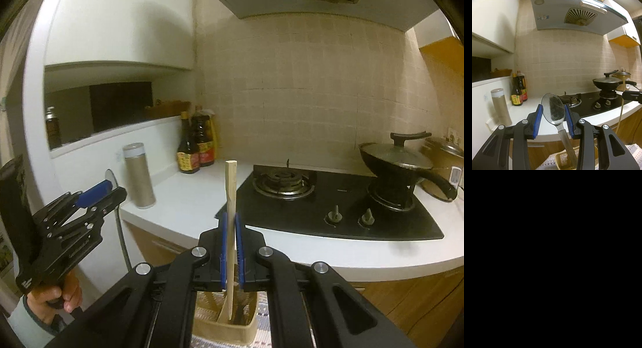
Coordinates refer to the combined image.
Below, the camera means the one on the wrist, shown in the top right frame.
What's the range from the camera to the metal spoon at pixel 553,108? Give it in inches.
4.9 in

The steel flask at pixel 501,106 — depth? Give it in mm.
294 mm

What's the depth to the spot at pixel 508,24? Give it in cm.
49.0 cm

